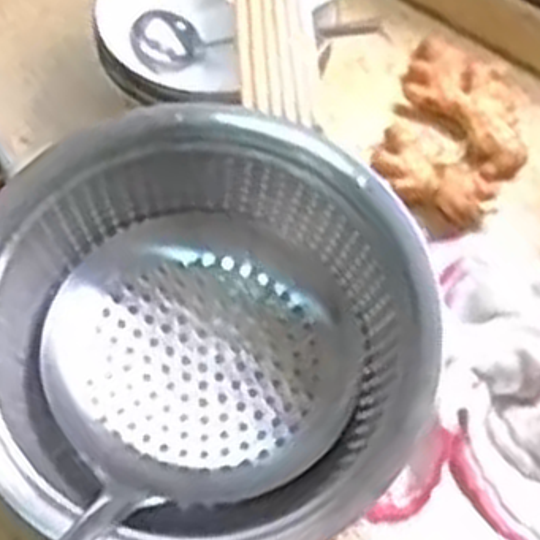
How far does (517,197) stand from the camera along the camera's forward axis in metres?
0.836

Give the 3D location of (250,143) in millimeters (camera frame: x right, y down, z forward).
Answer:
(-11, -68, 670)

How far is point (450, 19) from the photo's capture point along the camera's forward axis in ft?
3.102

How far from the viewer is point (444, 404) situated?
693mm

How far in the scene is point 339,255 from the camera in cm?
68.5

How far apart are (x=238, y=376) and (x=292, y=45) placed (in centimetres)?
22.6

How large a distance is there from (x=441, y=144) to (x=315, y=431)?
0.256 meters

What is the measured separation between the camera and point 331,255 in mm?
687

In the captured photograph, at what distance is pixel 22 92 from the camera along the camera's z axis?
86.4 cm

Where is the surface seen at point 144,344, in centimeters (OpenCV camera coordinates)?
(-7.1, 4.2, 70.0)

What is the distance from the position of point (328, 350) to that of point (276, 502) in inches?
3.78

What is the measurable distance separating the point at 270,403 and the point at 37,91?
307mm

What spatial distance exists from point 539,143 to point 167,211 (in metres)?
0.277

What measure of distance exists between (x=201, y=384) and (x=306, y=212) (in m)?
0.112

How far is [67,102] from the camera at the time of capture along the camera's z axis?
87.5cm

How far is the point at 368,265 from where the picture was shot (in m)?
0.673

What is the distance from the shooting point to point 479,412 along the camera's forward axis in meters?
0.701

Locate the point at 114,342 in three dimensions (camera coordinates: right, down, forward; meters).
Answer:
(-0.088, 0.041, 0.695)
